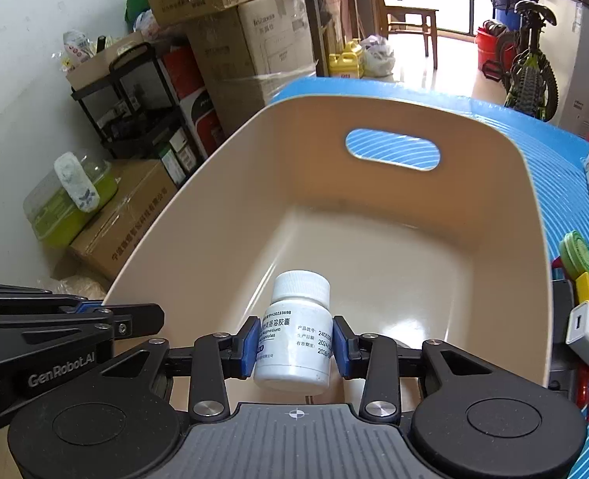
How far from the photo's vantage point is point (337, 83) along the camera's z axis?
48.4cm

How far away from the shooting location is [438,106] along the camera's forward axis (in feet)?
1.287

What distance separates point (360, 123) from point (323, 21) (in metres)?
1.251

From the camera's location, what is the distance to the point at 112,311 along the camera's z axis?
12.0 cm

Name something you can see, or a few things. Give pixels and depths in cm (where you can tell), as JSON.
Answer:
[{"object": "beige bin", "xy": [532, 225], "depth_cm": 11.9}, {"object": "white pill bottle", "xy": [296, 334], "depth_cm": 11.6}, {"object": "bicycle", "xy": [529, 76]}]

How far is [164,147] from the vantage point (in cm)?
93.4

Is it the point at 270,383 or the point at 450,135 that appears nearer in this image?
the point at 270,383

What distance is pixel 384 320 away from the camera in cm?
21.3

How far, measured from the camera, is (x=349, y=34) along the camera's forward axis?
4.758 feet

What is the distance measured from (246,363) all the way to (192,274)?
10.9 centimetres

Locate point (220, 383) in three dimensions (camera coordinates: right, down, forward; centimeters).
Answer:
(-1.9, 3.6, 6.6)

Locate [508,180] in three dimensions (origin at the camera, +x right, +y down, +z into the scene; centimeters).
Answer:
(14.7, -4.3, 15.9)

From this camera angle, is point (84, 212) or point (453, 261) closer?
point (453, 261)

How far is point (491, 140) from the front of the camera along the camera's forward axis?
0.547 feet

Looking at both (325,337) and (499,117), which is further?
(499,117)

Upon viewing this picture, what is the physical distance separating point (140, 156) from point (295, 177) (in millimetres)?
904

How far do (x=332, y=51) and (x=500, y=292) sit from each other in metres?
1.496

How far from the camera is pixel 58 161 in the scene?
0.645 m
